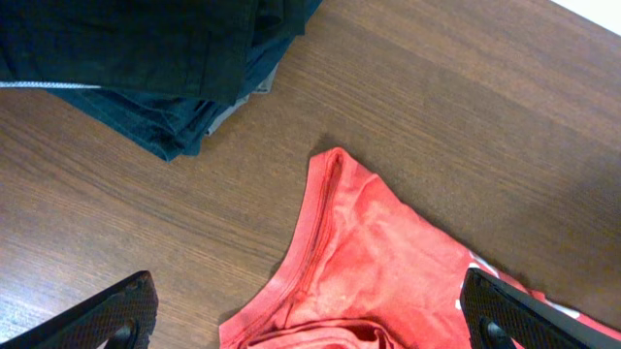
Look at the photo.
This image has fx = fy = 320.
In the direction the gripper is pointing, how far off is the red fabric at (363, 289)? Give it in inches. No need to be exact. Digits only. 6
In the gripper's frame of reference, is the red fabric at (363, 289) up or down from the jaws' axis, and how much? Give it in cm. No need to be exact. down 16
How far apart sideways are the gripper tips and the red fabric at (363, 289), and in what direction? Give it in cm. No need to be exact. right 5
